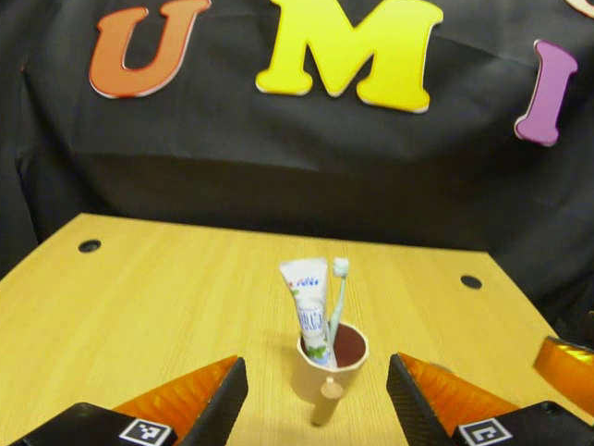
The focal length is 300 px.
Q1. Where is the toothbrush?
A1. The toothbrush is in the cup, next to a white tube.

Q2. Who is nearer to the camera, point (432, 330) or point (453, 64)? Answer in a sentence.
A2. Of point (432, 330) and point (453, 64), the lower depth value goes to point (432, 330).

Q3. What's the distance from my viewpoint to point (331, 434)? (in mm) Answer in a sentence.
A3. Relative to the camera, point (331, 434) sits at a depth of 231 millimeters.

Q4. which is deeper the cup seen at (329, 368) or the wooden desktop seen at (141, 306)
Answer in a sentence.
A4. Of the cup seen at (329, 368) and the wooden desktop seen at (141, 306), the one with the larger depth is the wooden desktop.

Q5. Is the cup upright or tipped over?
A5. Upright

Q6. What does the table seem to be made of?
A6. Light wood or wood laminate

